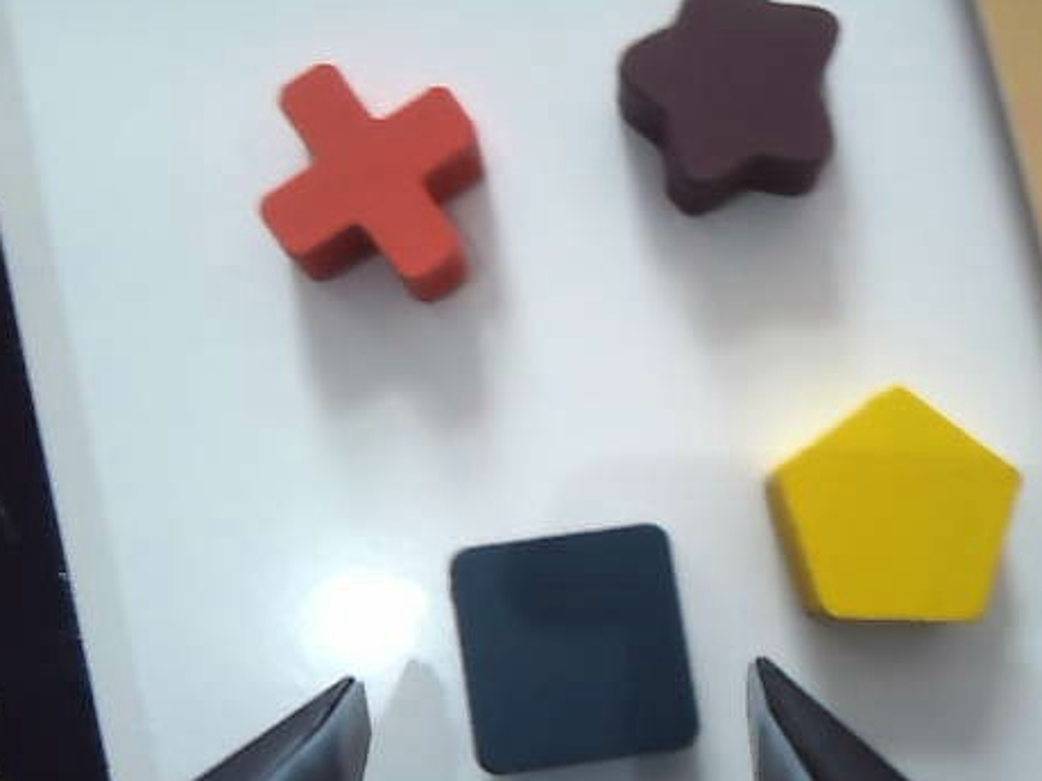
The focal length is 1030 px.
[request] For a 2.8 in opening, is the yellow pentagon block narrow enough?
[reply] yes
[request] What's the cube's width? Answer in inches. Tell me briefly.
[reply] A gripper closing on the cube needs an opening of about 1.2 in.
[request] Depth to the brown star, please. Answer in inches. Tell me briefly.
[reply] The brown star lies at roughly 6.0 in from the camera.
